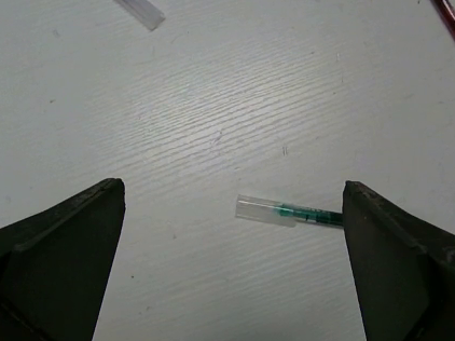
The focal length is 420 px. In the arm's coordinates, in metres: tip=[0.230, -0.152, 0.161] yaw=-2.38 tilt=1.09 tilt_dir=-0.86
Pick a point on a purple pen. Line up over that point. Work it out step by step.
Purple pen: at (138, 5)
Spot straight below the gripper: (223, 210)
Gap right in the image ≈ -0.065 m
Gap up in the image ≈ 0.152 m
Image right, in the arm's axes = (cos(yaw), sin(yaw)) = (cos(-2.38), sin(-2.38)) = (-0.724, -0.690)
Image up, in the arm's axes = (-sin(yaw), cos(yaw)) = (0.690, -0.724)
Move = gap right · image right + gap up · image up = -0.065 · (-0.724, -0.690) + 0.152 · (0.690, -0.724) = (0.152, -0.065) m
New position = tip + move = (0.230, -0.152) + (0.152, -0.065) = (0.382, -0.217) m
Length of the move = √(0.152² + (-0.065)²) = 0.165 m
Lined up before moving (within 0.02 m)? 0.165 ≥ 0.02, so no
